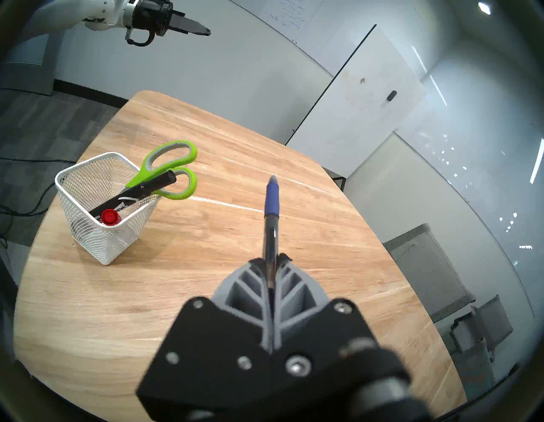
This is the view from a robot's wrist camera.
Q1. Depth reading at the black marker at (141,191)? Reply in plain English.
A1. About 22.1 centimetres.

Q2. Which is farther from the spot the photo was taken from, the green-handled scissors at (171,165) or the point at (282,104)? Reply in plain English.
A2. The point at (282,104), by depth.

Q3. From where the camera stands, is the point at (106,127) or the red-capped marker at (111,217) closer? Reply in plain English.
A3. The red-capped marker at (111,217).

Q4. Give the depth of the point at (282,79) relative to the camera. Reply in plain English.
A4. The point at (282,79) sits about 199.0 centimetres away.

